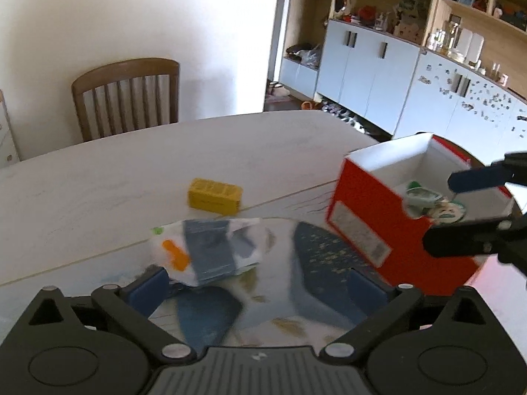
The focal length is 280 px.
the yellow block longest visible dimension (inches) = 2.8
the yellow block grip opening (inches) = 1.6
true distance the red box at (367, 212) to the yellow block at (208, 195) (inches) = 7.9
the yellow block range from camera (inches) = 14.2
